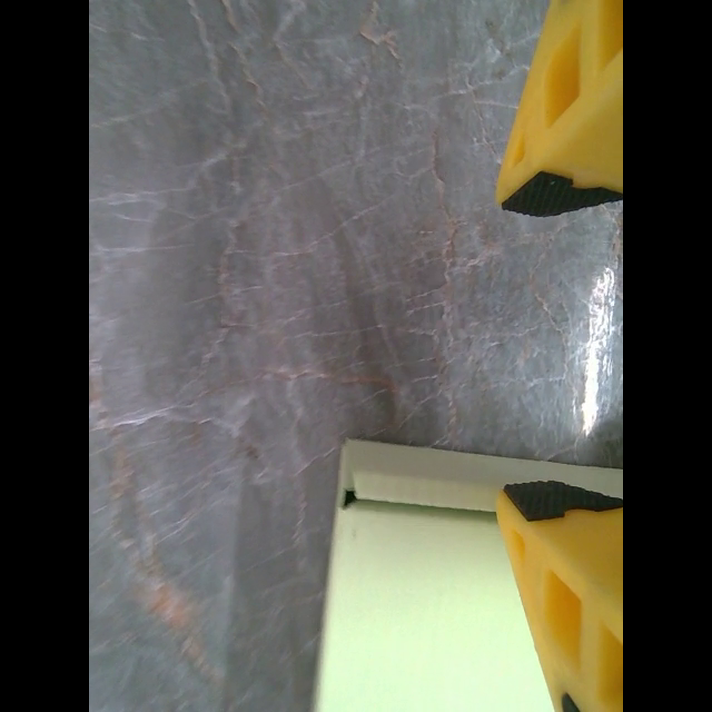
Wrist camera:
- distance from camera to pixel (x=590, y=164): 0.070 m
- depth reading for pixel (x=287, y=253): 0.137 m
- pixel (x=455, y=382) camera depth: 0.139 m
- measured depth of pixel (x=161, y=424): 0.138 m
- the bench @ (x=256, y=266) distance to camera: 0.137 m
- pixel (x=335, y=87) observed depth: 0.135 m
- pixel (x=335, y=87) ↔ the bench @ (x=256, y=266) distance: 0.061 m
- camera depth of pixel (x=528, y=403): 0.140 m
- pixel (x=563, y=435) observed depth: 0.141 m
